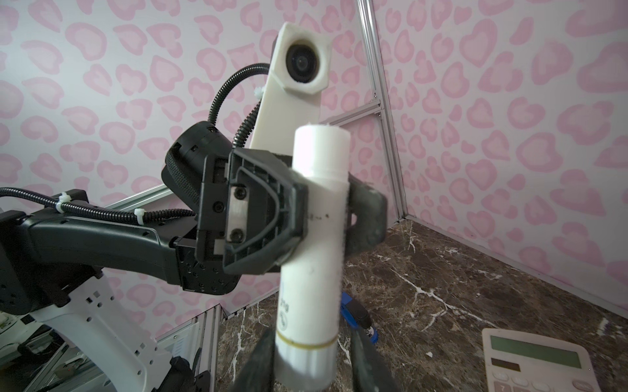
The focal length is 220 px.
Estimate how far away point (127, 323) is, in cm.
34.1
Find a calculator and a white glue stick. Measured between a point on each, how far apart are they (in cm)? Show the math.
Calculator: pixel (533, 362), depth ≈ 32.5 cm
White glue stick: pixel (310, 290), depth ≈ 7.9 cm
Offset in the image plane ≈ 38.4 cm
Depth offset = 32.5 - 7.9 = 24.6 cm
Distance = √(offset in the image plane² + depth offset²) = √(38.4² + 24.6²) = 45.6 cm
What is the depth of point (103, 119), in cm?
52.9
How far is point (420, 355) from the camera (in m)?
0.407
